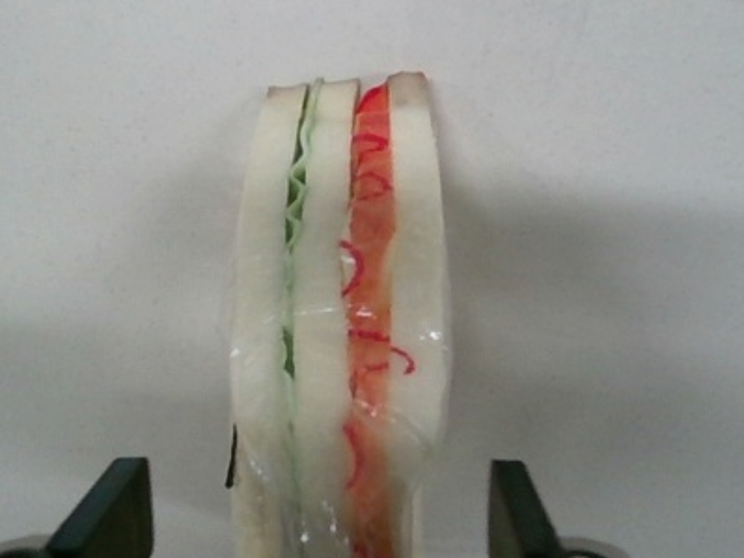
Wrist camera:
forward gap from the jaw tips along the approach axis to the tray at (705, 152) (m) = 0.059
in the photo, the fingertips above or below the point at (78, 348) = below
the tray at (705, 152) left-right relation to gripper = right
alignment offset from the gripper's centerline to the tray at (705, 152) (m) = right by 0.108, up by 0.072
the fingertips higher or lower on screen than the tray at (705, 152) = lower
